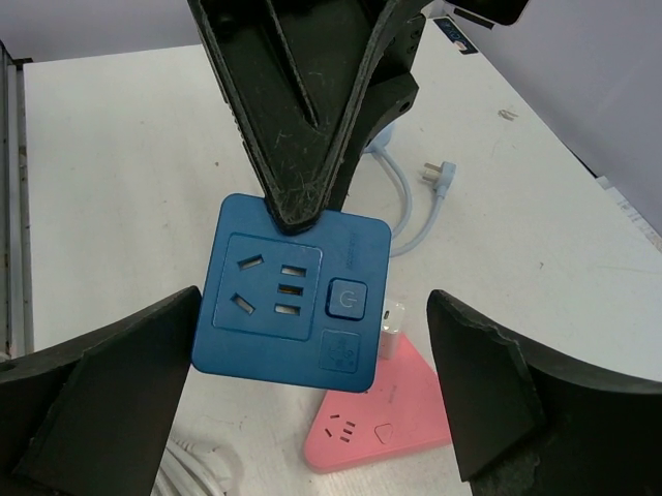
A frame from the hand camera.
[request] On a slide of this picture viewed from its reverse side, which way from the pink power strip is the blue plug adapter, right or left?
[reply] Right.
[request] Taking image rows numbered from the bottom, is the row of the blue plug adapter minus the row of the pink power strip negative or positive?
[reply] Positive.
[request] Would denying that the pink power strip is to the left of the blue plug adapter be a mistake?
[reply] No.
